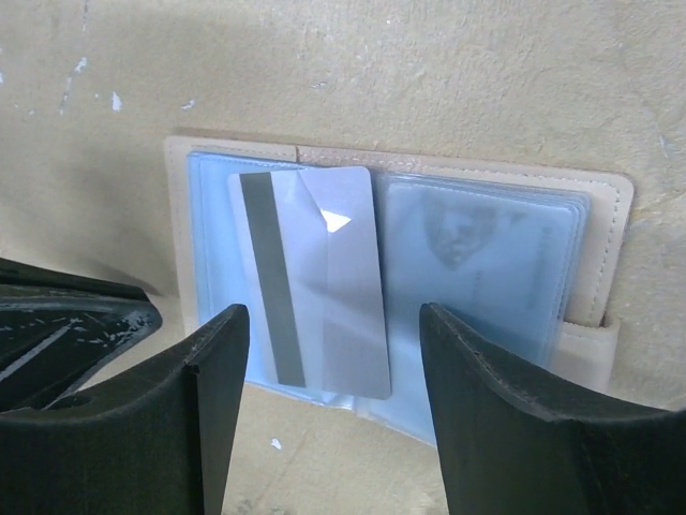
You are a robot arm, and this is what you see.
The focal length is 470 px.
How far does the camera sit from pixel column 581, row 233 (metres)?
0.136
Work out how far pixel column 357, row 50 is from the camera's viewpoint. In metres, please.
0.144
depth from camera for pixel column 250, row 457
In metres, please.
0.227
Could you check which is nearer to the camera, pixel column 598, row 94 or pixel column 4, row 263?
pixel column 598, row 94
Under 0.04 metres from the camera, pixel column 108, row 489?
no
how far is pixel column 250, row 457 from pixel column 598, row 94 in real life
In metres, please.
0.209
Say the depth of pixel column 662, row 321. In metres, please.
0.135
